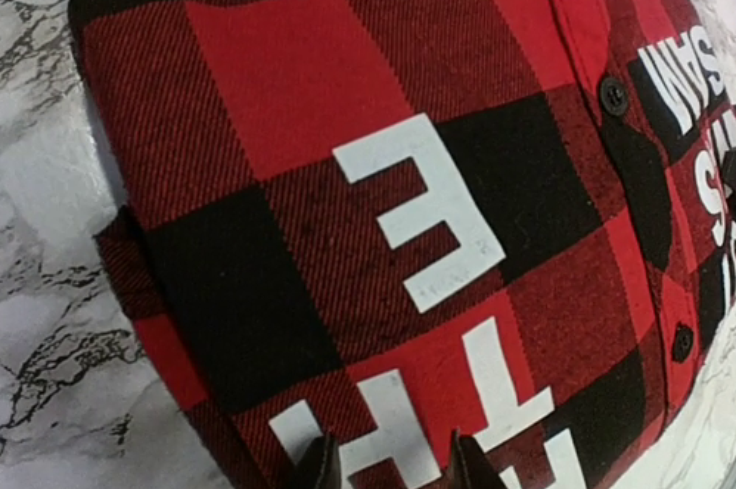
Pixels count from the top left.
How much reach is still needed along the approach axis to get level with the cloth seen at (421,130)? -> around 3.8cm
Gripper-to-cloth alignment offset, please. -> right: 0.6cm, then up: 5.7cm
